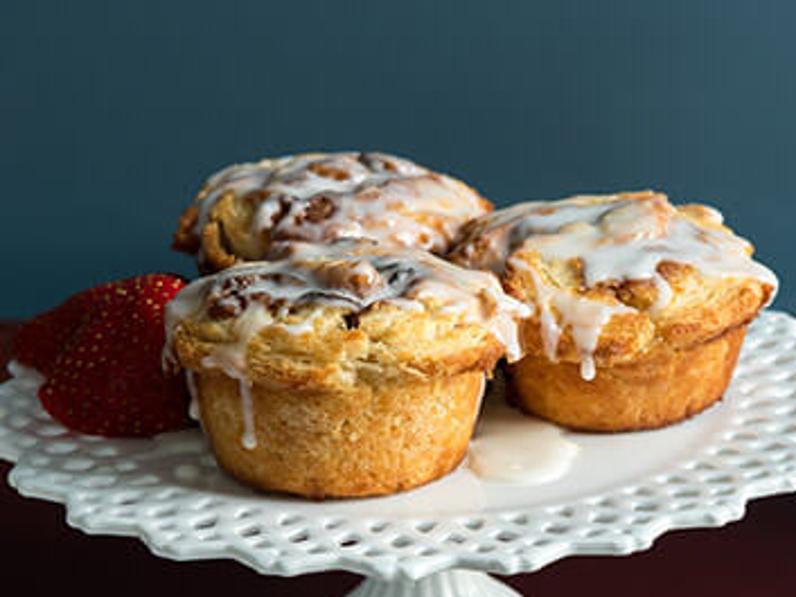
What does the glazed pastry @ [341, 363] measure across (inches)? Just the number.
Answer:
3.0
how wide the red strawberry @ [118, 363] is (inches)? Just the number.
Answer:
1.6
Give me the depth of the glazed pastry @ [341, 363]. [inches] Just the number.
Answer:
32.1
